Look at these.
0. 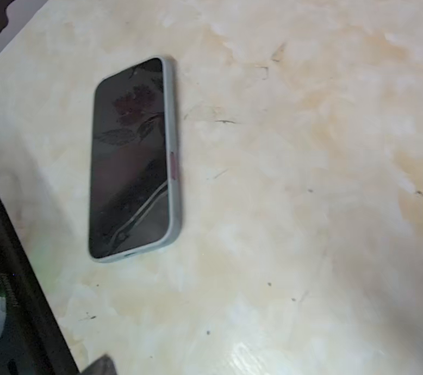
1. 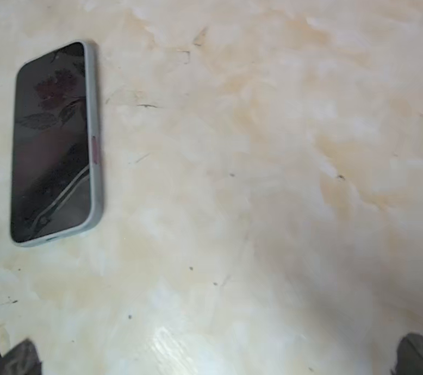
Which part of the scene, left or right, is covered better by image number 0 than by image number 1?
left
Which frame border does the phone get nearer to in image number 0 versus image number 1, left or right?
right
